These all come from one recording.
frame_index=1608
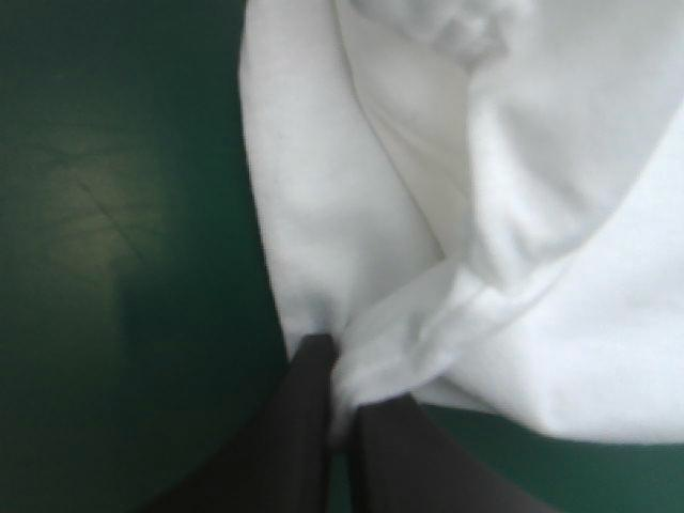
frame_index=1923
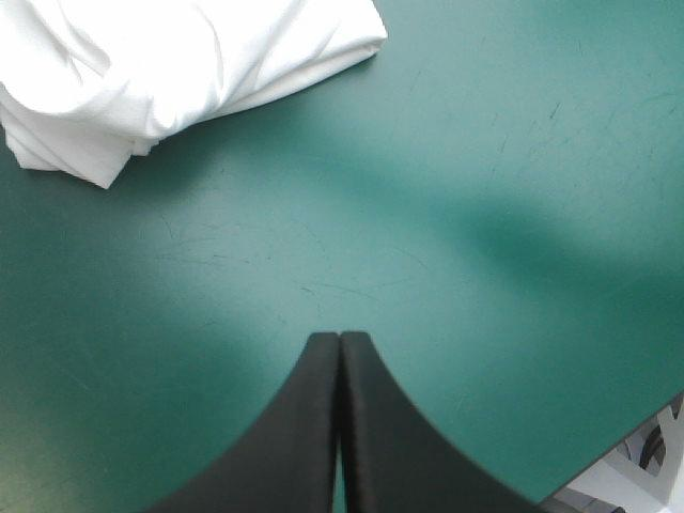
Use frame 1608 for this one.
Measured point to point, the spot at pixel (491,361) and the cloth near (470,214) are 1.2 inches apart.
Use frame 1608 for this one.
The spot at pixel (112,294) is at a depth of 4.2 inches.
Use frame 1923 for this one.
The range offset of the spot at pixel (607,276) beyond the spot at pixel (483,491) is 12.9 inches.
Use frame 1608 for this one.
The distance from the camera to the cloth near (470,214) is 4.2 inches.
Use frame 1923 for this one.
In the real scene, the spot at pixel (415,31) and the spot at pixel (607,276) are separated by 9.0 inches, point to point.
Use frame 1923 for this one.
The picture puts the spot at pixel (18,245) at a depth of 12.5 inches.
